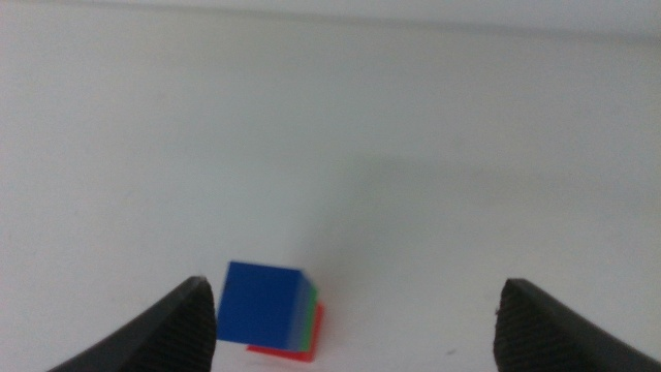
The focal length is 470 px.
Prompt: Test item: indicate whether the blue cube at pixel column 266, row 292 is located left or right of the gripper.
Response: Easy: left.

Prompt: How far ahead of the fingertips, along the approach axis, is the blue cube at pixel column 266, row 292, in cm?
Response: 16.6 cm.

